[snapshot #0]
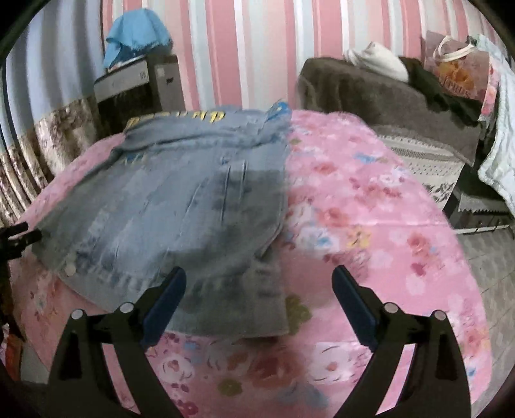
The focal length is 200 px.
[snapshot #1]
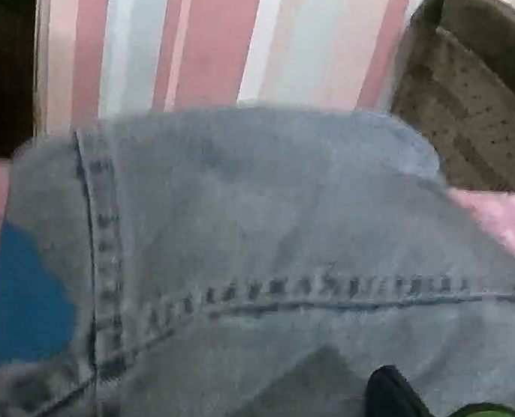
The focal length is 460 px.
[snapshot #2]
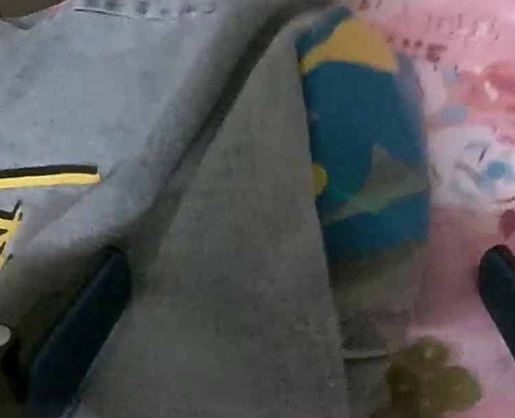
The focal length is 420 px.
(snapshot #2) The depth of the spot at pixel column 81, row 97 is 153 millimetres.
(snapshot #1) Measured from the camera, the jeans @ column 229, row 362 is 106 millimetres away.
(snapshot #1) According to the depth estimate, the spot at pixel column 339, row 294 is 127 millimetres from the camera.
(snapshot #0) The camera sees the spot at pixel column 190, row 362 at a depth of 107 millimetres.
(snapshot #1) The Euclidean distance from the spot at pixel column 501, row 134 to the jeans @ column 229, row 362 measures 712 millimetres.
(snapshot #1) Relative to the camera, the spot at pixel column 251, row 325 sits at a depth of 114 millimetres.
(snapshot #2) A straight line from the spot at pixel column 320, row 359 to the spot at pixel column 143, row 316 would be 46 millimetres long.
